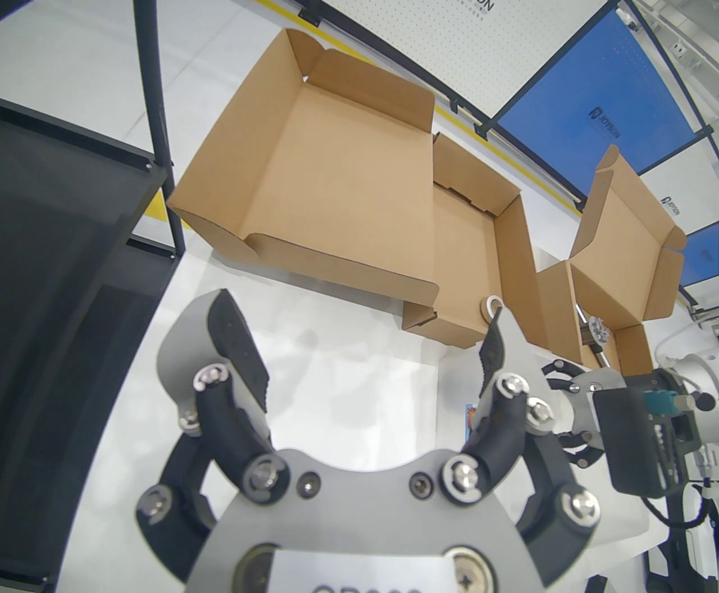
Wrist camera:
[INFO] closer one (point (274, 205), point (525, 116)): point (274, 205)
[INFO] nearest pick (point (563, 123), point (108, 206)): point (108, 206)
[INFO] sensor-to-point (524, 378) distance: 9 cm
